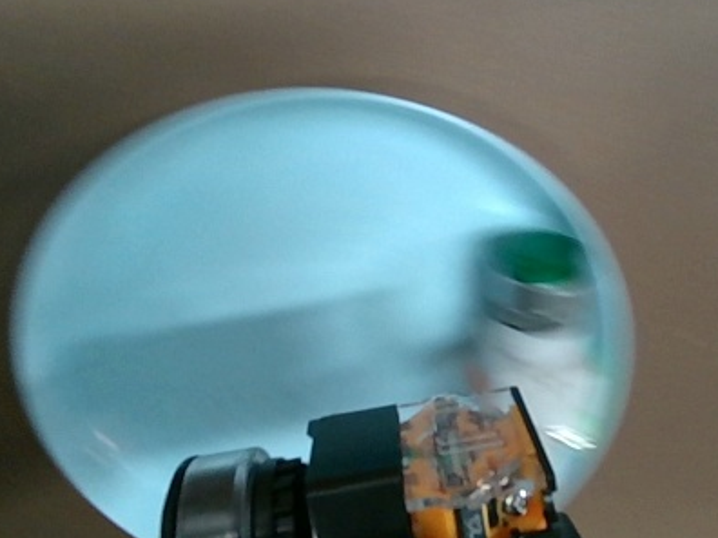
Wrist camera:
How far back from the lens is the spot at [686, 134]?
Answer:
Around 20.5 centimeters
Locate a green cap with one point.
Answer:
[537, 267]
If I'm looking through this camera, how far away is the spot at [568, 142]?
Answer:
Around 20.6 centimeters
